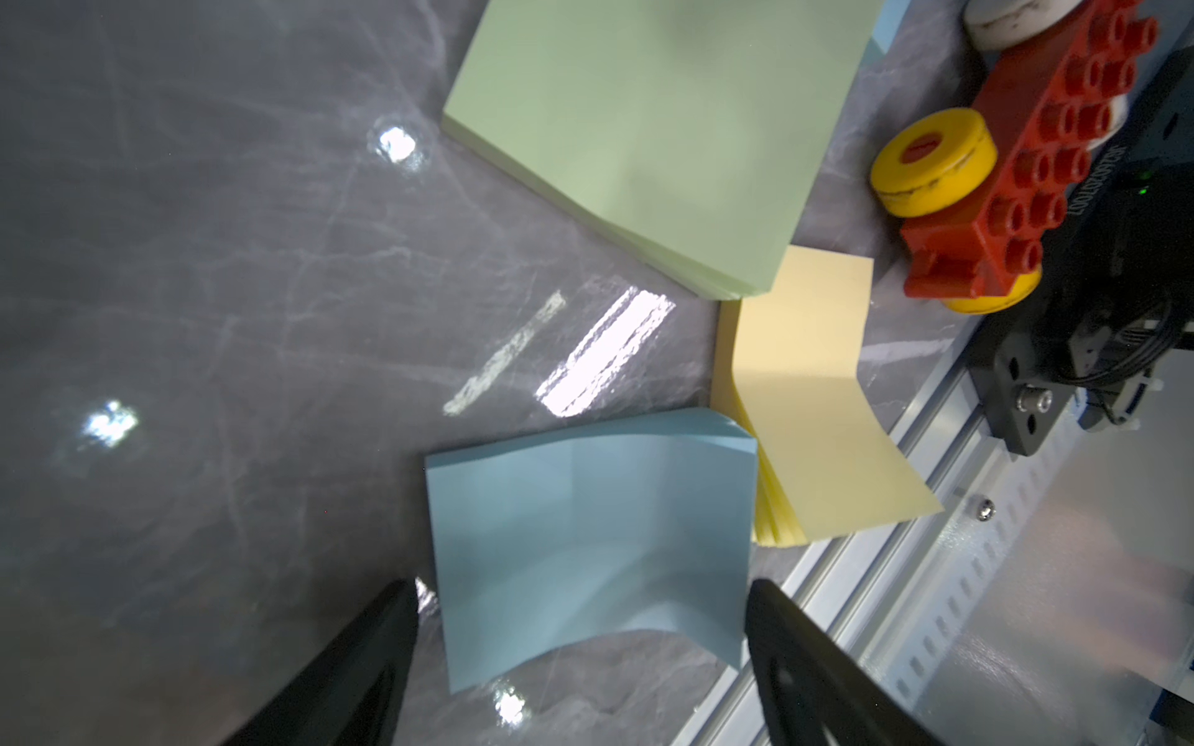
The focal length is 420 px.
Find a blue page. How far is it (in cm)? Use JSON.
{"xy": [591, 526], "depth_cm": 10.0}
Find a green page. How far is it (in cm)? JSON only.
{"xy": [657, 112], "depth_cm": 9.1}
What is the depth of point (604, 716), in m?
0.128
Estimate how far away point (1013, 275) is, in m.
0.125
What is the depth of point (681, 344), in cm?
11.6
